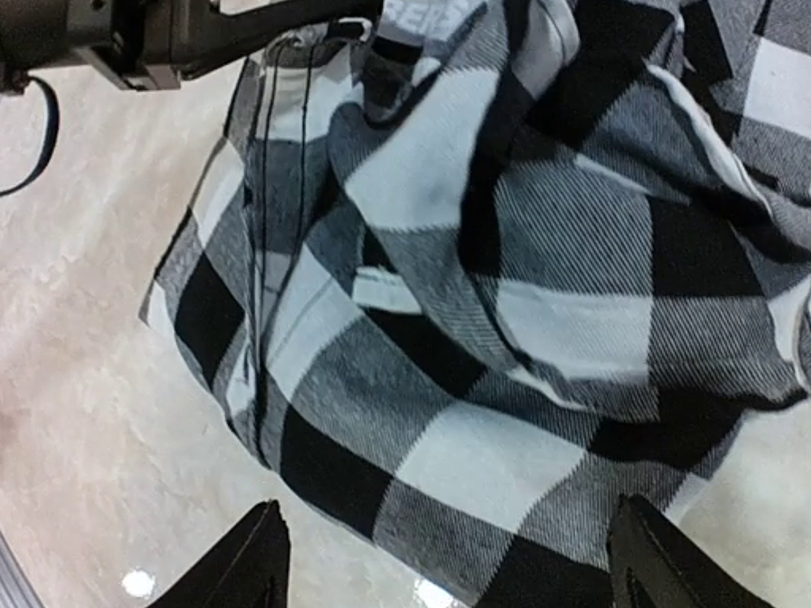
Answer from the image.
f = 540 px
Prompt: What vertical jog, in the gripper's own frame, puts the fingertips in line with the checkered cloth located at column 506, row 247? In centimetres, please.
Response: up: 2.8

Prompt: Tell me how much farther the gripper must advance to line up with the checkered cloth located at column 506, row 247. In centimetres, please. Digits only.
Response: 6.8

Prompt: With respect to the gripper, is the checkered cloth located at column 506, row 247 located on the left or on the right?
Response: right

